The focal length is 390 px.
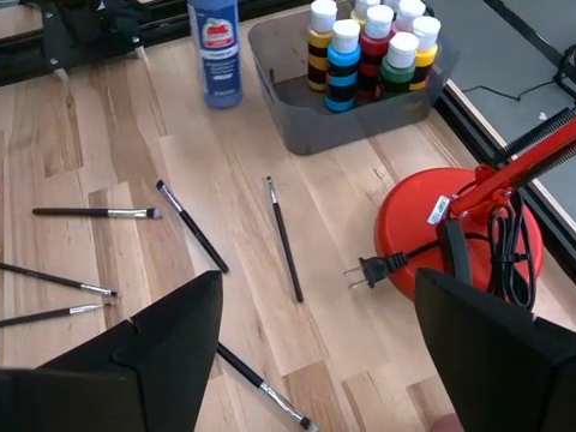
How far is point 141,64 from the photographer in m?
0.523

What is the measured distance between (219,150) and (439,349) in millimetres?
383

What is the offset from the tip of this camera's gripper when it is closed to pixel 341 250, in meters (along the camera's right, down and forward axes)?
(0.041, 0.014, 0.265)

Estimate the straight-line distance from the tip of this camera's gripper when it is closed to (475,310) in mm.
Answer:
41

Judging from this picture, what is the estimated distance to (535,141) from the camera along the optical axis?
0.282 meters

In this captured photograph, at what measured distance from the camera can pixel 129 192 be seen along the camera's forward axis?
41.7 cm

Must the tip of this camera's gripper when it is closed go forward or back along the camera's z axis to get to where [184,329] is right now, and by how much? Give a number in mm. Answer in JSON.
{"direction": "back", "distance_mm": 34}

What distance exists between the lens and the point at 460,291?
0.289ft

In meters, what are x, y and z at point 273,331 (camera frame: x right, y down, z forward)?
(-0.013, 0.100, 0.338)

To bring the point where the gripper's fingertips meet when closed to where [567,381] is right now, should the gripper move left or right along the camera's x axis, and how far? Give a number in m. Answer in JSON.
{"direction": "right", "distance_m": 0.030}

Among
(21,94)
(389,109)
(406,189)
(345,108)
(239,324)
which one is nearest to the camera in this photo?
(239,324)

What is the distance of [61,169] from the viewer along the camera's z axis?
0.437 m

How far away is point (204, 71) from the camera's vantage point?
43.3 centimetres

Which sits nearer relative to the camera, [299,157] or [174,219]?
[174,219]

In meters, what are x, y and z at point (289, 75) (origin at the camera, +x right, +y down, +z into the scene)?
(0.002, -0.177, 0.490)

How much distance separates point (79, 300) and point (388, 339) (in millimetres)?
280

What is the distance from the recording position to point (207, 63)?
42.4cm

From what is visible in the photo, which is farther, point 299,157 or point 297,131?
point 299,157

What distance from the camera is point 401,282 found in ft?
1.120

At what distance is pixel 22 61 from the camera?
1.639 ft

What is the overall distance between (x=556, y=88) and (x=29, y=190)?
1.920 metres

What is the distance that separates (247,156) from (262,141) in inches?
1.08

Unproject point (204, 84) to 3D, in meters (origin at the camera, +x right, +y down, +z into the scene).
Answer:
(-0.096, -0.151, 0.447)

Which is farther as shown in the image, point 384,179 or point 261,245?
point 384,179

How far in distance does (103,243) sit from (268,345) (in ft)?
0.639

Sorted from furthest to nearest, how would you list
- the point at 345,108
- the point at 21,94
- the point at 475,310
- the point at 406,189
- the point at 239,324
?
1. the point at 21,94
2. the point at 345,108
3. the point at 406,189
4. the point at 239,324
5. the point at 475,310

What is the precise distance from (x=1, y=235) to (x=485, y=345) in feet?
1.515
